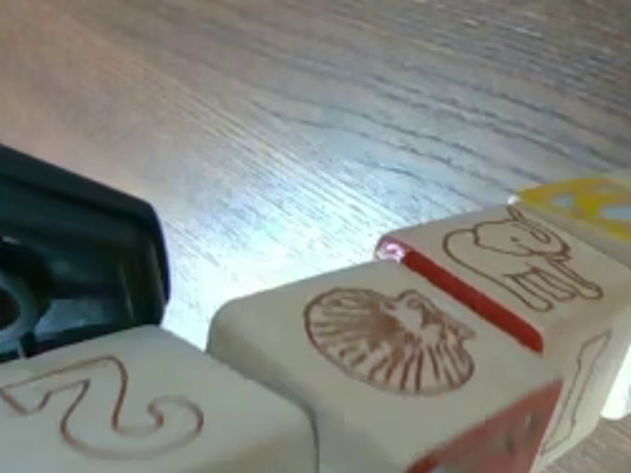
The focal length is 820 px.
Prompt: Report the depth value at pixel 109,124.
Response: Roughly 337mm.

Prompt: How much distance lies between pixel 272,172 and pixel 340,66, point to point?
Response: Roughly 46mm.

Prompt: Where along the depth axis is pixel 114,197, counting from the camera?
Response: Roughly 104mm.

Prompt: the depth at pixel 287,157?
Response: 265mm from the camera.

